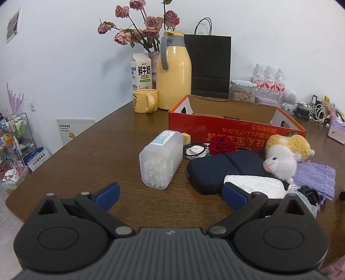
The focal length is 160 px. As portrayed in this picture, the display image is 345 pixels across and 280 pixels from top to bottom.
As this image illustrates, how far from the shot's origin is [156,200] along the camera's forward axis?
22.0 cm

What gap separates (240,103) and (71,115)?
1117mm

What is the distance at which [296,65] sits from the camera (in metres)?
0.60

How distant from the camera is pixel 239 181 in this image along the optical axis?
210 mm

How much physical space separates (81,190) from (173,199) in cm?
15.2

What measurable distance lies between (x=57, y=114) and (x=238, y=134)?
1.32m

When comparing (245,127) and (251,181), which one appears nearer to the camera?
(251,181)

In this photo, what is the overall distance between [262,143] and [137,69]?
556 millimetres

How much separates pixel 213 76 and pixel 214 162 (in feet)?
1.72

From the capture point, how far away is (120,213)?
0.648 feet

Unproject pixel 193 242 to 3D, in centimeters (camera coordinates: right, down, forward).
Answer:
(0.8, 3.7, 5.3)

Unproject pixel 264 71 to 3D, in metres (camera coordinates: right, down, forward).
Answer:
(0.472, -0.370, 0.660)

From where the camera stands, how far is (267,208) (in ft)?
0.26

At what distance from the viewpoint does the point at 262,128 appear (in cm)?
30.1

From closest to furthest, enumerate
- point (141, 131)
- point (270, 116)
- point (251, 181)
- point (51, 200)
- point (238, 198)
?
point (51, 200) → point (238, 198) → point (251, 181) → point (141, 131) → point (270, 116)

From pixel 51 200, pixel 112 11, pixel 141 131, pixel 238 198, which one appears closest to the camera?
pixel 51 200

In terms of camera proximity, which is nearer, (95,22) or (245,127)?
(245,127)

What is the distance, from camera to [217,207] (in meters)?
0.21

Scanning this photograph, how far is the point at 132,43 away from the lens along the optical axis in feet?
1.92

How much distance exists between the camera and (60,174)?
260mm

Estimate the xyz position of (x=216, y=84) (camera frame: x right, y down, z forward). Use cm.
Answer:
(19.9, -26.5, 66.1)

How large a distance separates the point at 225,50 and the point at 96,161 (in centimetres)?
64.2

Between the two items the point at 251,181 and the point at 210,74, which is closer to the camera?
the point at 251,181
